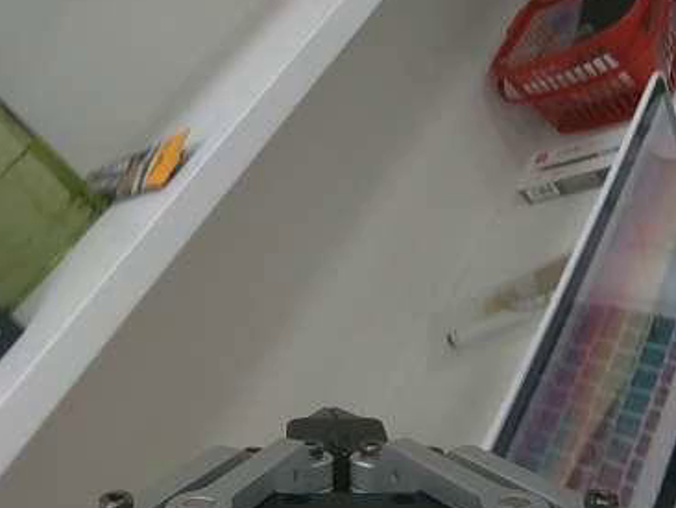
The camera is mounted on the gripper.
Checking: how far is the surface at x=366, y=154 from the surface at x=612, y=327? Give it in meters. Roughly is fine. Roughly 0.39 meters
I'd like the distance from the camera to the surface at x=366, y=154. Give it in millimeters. Roughly 707 millimeters
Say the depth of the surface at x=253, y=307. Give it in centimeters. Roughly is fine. Roughly 61 centimeters
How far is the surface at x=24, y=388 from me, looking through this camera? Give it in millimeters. Roughly 265 millimeters
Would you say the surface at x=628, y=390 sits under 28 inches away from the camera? Yes
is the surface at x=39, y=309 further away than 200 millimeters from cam Yes
